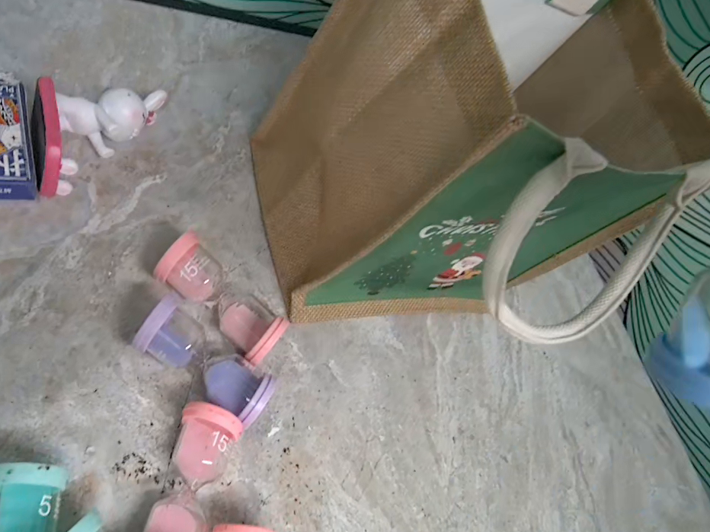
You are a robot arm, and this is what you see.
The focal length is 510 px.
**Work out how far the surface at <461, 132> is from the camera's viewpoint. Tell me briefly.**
Close to 0.306 m.

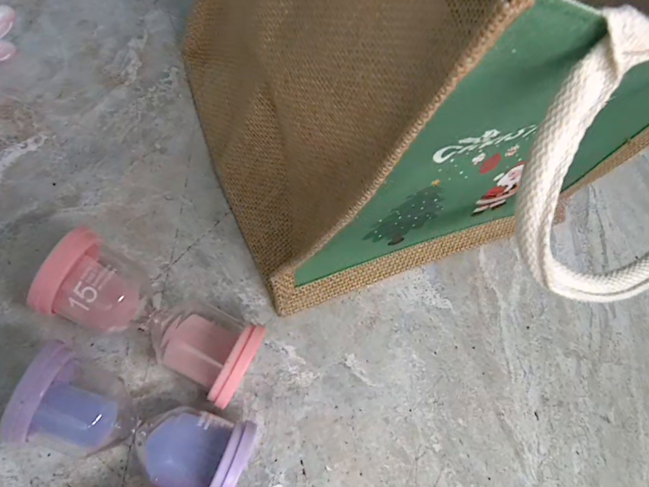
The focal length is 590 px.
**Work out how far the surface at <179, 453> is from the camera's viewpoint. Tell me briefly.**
Close to 0.281 m.

